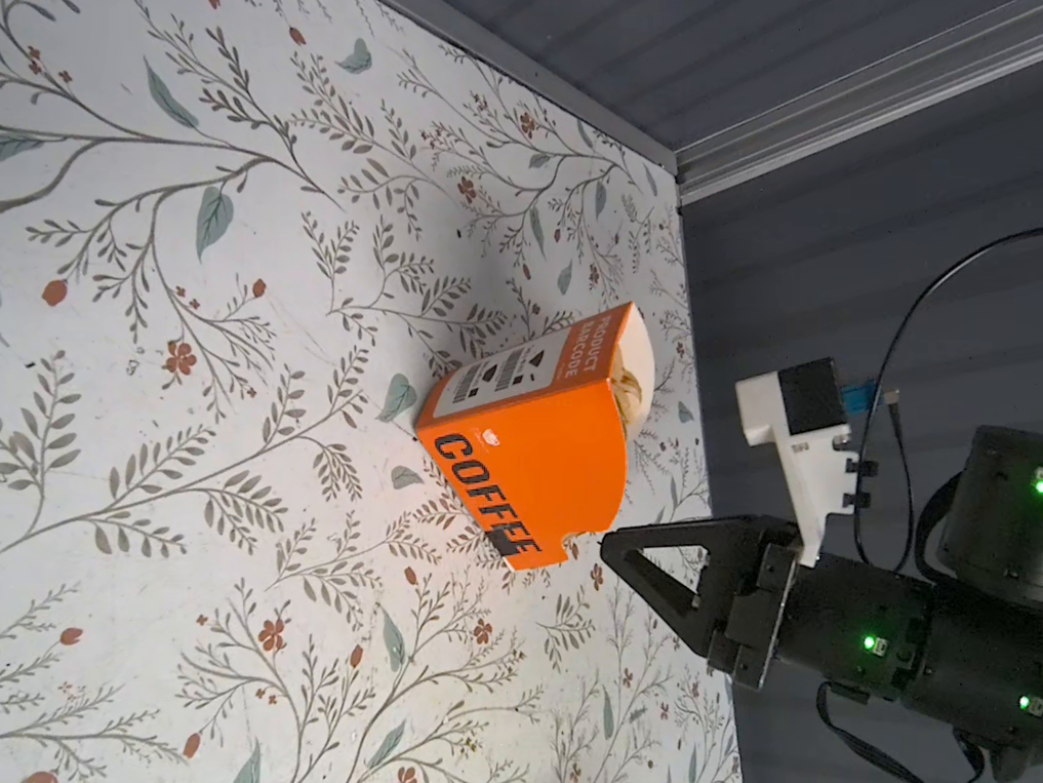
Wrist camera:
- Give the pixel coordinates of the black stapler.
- There isn't a black stapler in this view.
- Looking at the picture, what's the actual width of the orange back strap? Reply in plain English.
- This image doesn't seem to have an orange back strap in it.
